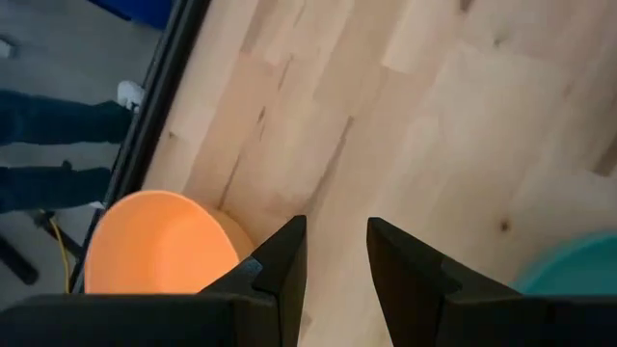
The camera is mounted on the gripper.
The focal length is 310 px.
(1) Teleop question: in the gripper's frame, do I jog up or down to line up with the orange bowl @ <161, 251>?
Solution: down
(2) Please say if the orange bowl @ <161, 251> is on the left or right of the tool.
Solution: left
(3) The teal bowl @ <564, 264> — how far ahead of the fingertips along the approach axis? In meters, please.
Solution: 0.047
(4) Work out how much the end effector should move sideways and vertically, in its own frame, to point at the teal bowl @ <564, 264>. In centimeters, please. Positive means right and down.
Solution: (+12.9, +4.8)
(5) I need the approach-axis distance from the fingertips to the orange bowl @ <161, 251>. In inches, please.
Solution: 7.0
